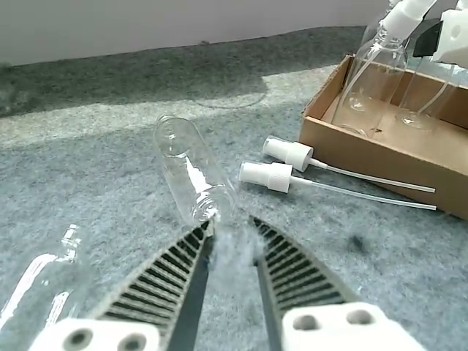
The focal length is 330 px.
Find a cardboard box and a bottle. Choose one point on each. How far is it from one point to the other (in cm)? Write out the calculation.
Cardboard box: pixel (406, 153), depth ≈ 25.3 cm
Bottle: pixel (203, 194), depth ≈ 26.4 cm
Offset in the image plane ≈ 15.9 cm
Depth offset = 26.4 - 25.3 = 1.1 cm
Distance = sqrt(offset in the image plane^2 + depth offset^2) = sqrt(15.9^2 + 1.1^2) = 15.9 cm
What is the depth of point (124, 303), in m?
0.087
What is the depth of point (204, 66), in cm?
41.0
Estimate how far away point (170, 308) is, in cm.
8.6
